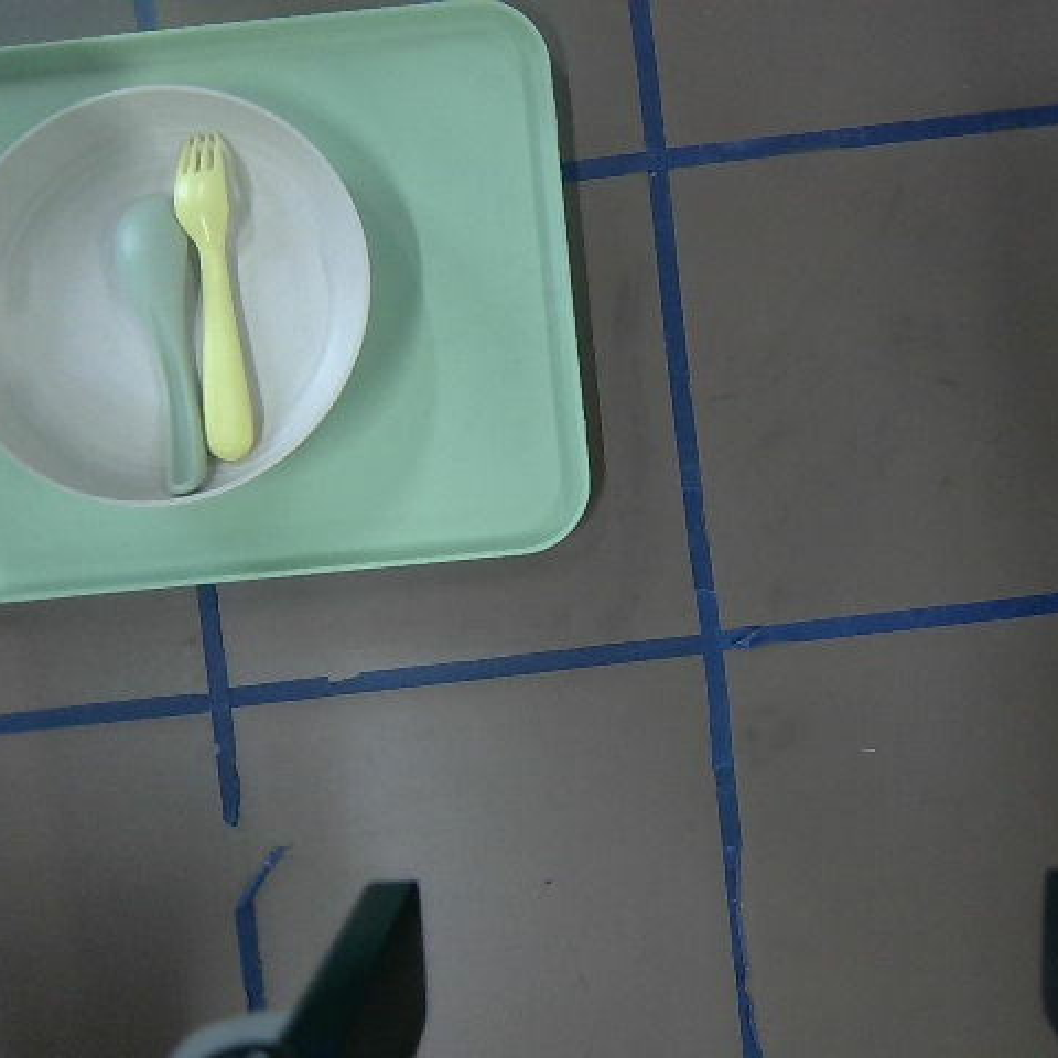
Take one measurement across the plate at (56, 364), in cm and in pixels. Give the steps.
True size: about 19.9 cm
Edge pixels: (155, 87), (155, 503)
Apparent size = 503 - 87 = 416 px
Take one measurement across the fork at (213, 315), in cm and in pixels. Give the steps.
True size: about 16.0 cm
Edge pixels: (195, 135), (229, 459)
Apparent size = sqrt((229 - 195)^2 + (459 - 135)^2) = 326 px
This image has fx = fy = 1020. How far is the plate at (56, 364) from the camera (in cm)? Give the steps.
Distance = focal length * true size / apparent size = 1020 * 19.9 / 416 = 48.8 cm
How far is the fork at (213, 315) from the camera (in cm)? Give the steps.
Distance = focal length * true size / apparent size = 1020 * 16.0 / 326 = 50.1 cm
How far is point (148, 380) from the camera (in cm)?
50.4
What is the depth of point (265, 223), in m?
0.501
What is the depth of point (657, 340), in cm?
50.3
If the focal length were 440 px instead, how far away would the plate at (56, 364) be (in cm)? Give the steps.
Distance = focal length * true size / apparent size = 440 * 19.9 / 416 = 21.0 cm
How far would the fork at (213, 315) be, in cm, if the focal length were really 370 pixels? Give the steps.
Distance = focal length * true size / apparent size = 370 * 16.0 / 326 = 18.2 cm
